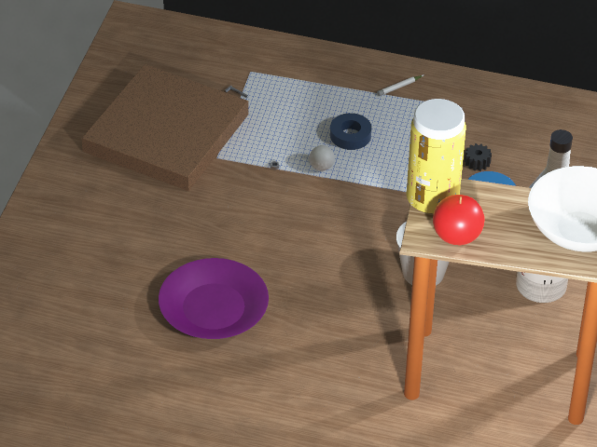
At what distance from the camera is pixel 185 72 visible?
3.563 meters

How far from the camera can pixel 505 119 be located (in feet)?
11.462

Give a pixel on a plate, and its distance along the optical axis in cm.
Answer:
(213, 298), 320.6 cm

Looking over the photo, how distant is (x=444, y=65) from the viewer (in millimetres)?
3584

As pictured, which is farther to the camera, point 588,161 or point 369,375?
point 588,161

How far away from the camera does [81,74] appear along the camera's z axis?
11.662 feet

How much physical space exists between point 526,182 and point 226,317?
547 millimetres

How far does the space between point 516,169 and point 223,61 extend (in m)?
0.528

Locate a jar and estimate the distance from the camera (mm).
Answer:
(435, 154), 2827 mm

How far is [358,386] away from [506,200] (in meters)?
0.367

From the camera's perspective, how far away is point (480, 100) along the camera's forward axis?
11.567ft

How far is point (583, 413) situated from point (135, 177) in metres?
0.813

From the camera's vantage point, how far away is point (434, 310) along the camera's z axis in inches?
126.01

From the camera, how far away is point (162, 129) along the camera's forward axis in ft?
11.214

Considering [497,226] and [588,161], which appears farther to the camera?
[588,161]

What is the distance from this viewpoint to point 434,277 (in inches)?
121.17

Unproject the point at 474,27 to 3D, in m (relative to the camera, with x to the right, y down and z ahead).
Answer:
(0.314, -0.351, 3.889)

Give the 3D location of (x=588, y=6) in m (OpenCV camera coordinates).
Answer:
(0.504, -0.379, 3.786)
